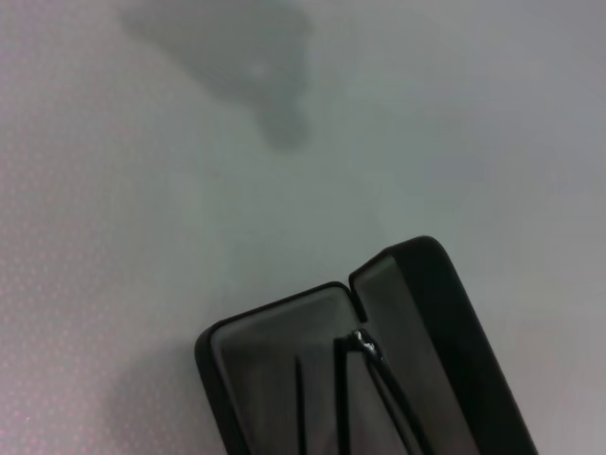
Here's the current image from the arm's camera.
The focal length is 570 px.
Checking: how far is the surface at x=93, y=160 from my camera right now?
Estimated at 20.4 centimetres.
Checking: how far is the surface at x=164, y=289 from my camera right now?
Estimated at 20.4 centimetres.
Checking: how far is the surface at x=36, y=210 from my camera right now?
Estimated at 18.9 centimetres.
Checking: how far is the surface at x=454, y=87 from my camera right now?
Estimated at 32.8 centimetres.
Checking: how far is the surface at x=398, y=132 from my camera right now?
Estimated at 29.3 centimetres.
Checking: how far is the surface at x=4, y=291 from my camera right now?
Estimated at 17.7 centimetres.
please estimate depth for the surface at x=504, y=274
Around 30.9 centimetres.
Roughly how far is the surface at x=398, y=132 from the surface at x=93, y=160 in the actual scene?
Somewhere around 15.3 centimetres.
